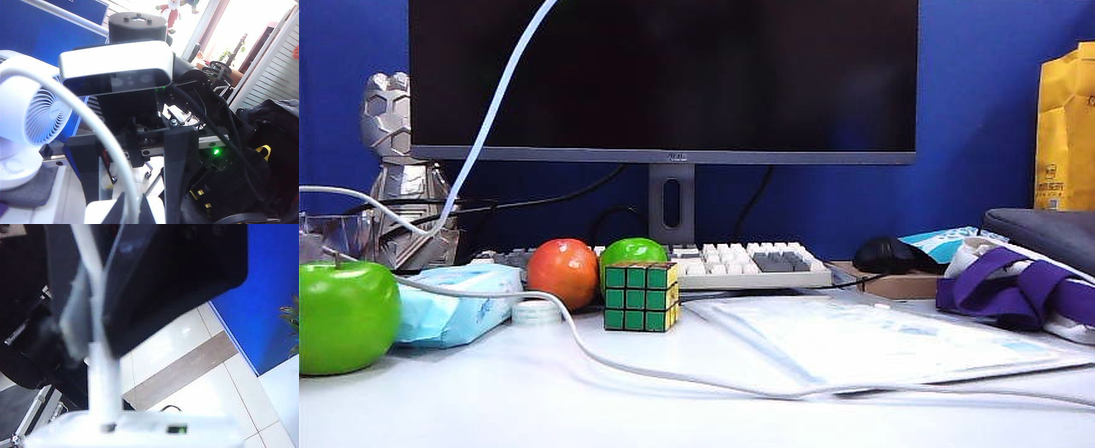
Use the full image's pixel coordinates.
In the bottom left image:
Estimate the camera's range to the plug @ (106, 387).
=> 85 millimetres
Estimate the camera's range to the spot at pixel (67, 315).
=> 83 millimetres
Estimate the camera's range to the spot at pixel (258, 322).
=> 704 millimetres
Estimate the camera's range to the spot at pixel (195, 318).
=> 2676 millimetres
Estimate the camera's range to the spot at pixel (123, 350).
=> 89 millimetres
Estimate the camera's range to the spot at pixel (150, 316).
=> 104 millimetres
